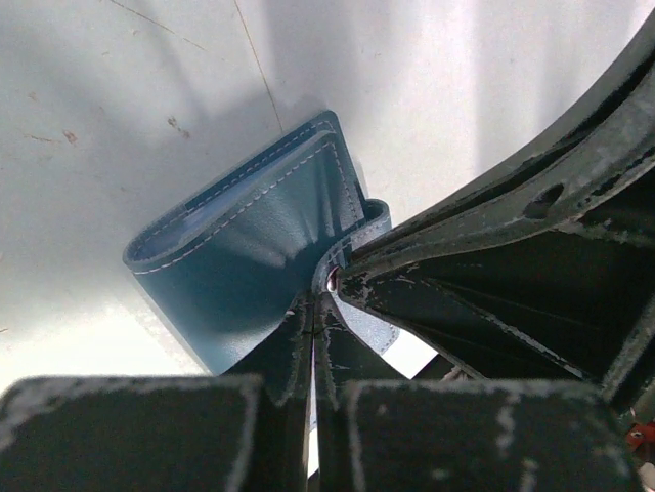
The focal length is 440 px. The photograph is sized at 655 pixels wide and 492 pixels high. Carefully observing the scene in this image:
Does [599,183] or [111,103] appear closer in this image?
[599,183]

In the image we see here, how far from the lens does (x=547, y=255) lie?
10.1cm

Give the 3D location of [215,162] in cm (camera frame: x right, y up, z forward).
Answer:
(-3.3, 2.4, 12.8)

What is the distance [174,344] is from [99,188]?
0.057 meters

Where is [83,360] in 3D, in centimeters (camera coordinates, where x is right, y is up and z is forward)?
(-7.0, -3.3, 12.4)

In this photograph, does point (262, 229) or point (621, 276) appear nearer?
point (621, 276)

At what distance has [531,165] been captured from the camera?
0.351ft

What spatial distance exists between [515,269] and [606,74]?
0.050 metres

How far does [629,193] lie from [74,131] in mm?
118

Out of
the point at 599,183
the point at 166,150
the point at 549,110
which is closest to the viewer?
the point at 599,183

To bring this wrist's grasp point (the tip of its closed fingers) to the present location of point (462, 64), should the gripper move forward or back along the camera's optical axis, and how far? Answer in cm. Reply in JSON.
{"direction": "forward", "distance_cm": 3.3}

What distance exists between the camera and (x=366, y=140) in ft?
0.537

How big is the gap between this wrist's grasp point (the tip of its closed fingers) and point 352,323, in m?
0.026

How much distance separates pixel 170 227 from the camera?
0.400 ft

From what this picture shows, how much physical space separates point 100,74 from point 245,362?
75mm

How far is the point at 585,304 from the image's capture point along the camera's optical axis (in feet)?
0.343

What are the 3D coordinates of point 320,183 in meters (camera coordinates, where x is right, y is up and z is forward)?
(-0.002, 0.019, 0.137)

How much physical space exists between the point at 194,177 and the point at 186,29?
3.9cm

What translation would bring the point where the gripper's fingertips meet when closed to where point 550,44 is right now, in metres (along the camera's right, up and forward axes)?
(0.114, 0.119, 0.069)

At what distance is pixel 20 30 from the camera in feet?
0.295

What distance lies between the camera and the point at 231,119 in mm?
127

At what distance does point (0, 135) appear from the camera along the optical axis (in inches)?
3.70

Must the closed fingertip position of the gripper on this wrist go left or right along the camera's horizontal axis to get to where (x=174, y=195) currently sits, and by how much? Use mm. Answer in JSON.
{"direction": "left", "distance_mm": 39}

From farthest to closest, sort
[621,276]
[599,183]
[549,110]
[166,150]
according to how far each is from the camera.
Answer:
[549,110] → [166,150] → [621,276] → [599,183]

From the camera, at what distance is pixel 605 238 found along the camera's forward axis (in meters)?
0.082

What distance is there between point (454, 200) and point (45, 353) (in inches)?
4.74

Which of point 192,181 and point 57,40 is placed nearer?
point 57,40
